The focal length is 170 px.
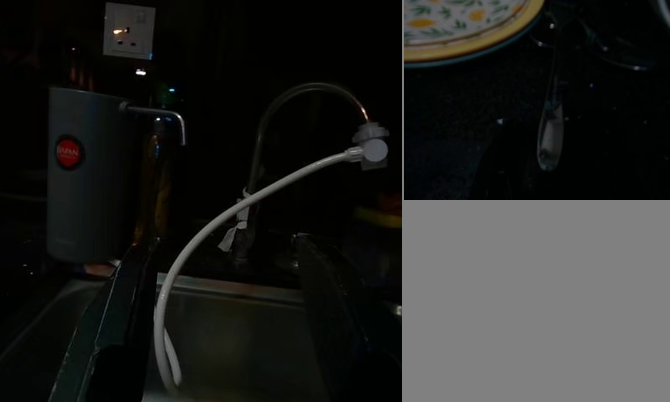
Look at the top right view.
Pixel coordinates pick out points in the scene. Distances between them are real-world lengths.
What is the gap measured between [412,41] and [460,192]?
0.363 ft

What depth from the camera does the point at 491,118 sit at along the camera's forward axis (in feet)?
0.390

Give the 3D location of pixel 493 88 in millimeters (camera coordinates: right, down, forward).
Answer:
(-34, -8, 131)

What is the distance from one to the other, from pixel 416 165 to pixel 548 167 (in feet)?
0.262

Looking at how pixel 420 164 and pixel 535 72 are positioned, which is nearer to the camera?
pixel 420 164

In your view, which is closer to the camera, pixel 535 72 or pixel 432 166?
pixel 432 166

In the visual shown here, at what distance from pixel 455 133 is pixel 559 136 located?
0.228ft

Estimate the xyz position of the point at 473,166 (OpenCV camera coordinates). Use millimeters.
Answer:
(-39, 41, 102)

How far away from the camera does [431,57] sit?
0.123m

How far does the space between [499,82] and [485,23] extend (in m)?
0.051

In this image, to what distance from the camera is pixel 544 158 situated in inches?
3.43

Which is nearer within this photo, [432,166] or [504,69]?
[432,166]

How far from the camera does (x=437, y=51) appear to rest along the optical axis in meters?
0.124

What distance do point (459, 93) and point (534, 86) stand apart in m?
0.057

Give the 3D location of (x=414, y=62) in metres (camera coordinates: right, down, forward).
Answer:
(-0.091, -0.026, 0.124)

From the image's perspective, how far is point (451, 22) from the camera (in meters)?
0.140

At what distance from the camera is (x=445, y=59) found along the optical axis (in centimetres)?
12.7

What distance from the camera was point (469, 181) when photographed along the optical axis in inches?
3.85

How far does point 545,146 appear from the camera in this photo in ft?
0.293

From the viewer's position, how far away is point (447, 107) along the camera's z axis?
12.1 cm
